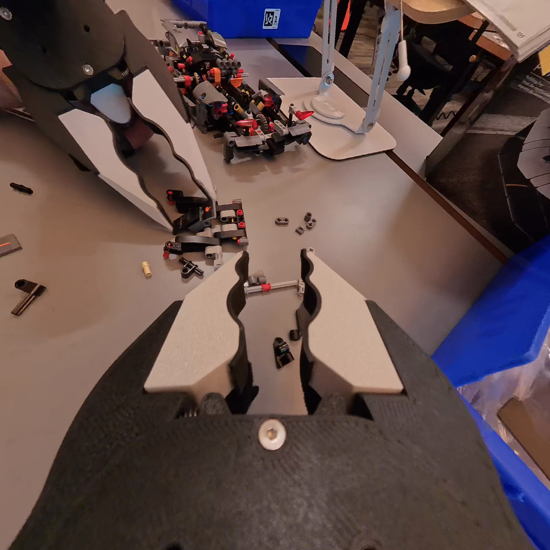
Which has the larger depth value, point x=159, y=194 or point x=33, y=308? Format: JSON -> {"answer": "point x=159, y=194"}
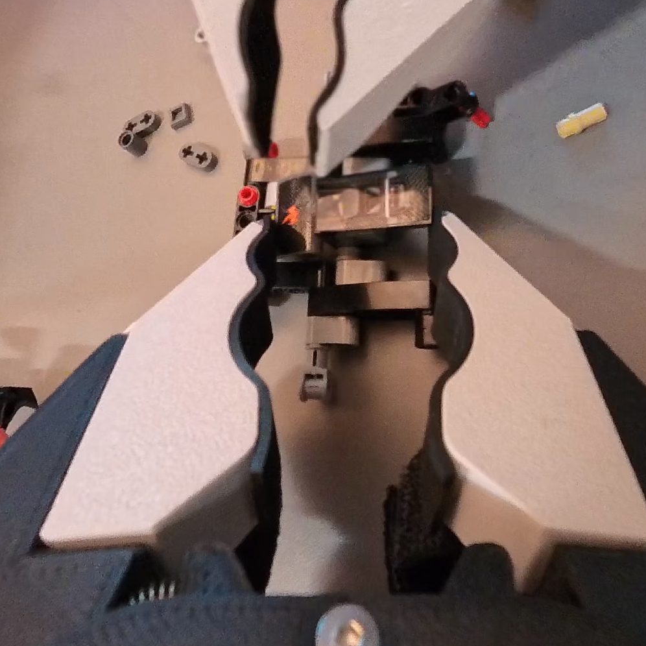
Which has the larger depth value, point x=10, y=365 or point x=262, y=397? Format: JSON -> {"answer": "point x=10, y=365"}
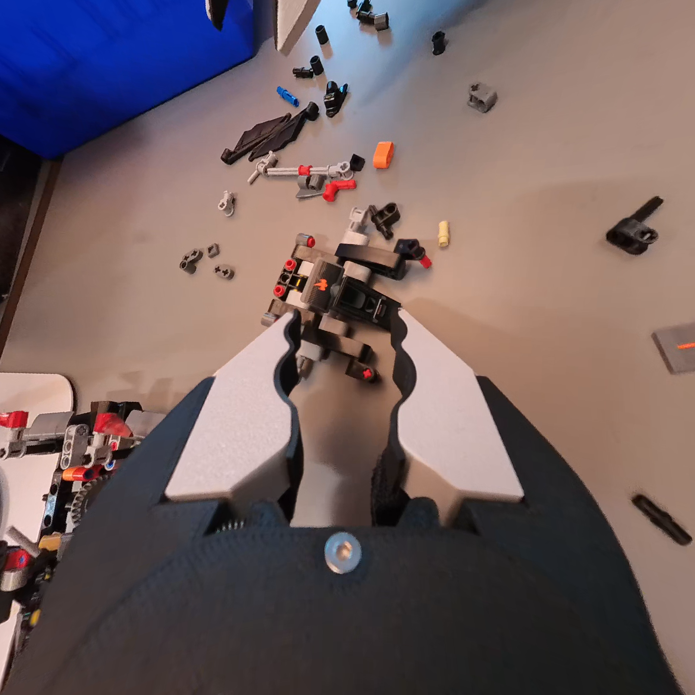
Which has the larger depth value, point x=91, y=441 or point x=365, y=252? Format: JSON -> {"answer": "point x=91, y=441"}
